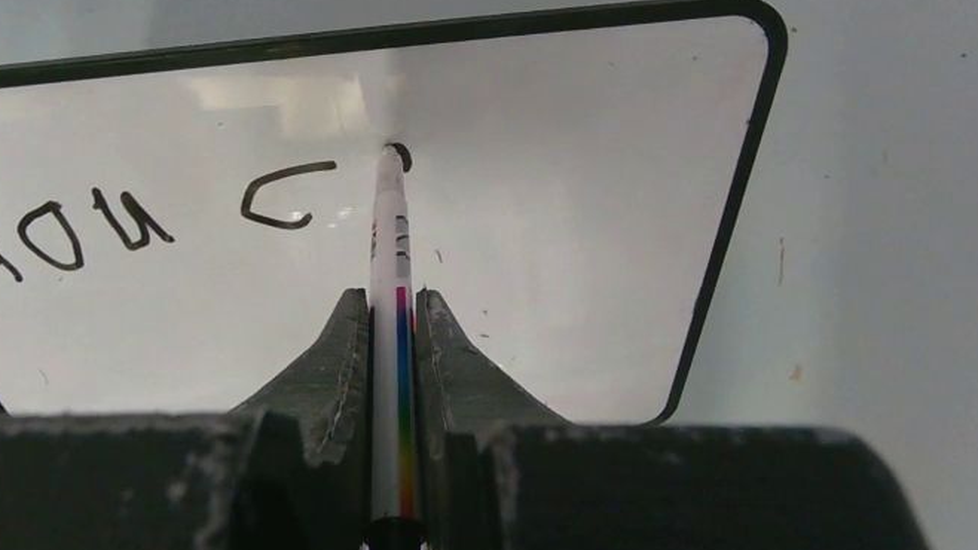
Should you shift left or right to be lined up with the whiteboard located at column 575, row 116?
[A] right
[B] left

A

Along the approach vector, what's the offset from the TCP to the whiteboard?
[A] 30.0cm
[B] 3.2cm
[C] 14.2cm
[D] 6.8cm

D

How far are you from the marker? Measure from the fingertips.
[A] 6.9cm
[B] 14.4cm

A

